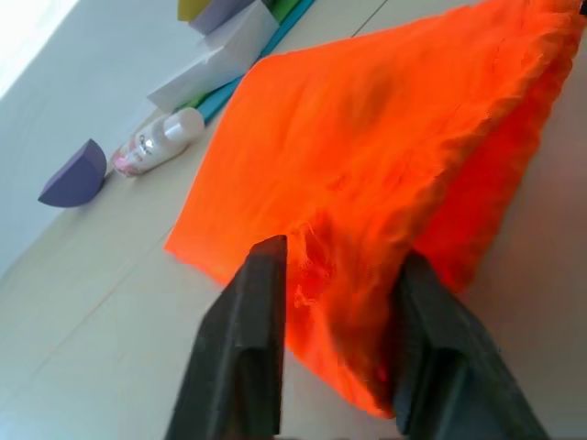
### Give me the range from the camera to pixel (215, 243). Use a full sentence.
The camera is separated from pixel (215, 243) by 20.3 centimetres.

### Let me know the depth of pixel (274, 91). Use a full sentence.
Measured from the camera, pixel (274, 91) is 19.3 centimetres away.

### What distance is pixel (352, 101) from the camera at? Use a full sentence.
From where the picture was taken, pixel (352, 101) is about 14.1 centimetres away.

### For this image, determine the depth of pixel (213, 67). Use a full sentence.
The camera's distance to pixel (213, 67) comes out to 36.6 centimetres.

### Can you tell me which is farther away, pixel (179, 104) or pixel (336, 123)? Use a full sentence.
When pixel (179, 104) and pixel (336, 123) are compared by camera distance, the farther is pixel (179, 104).

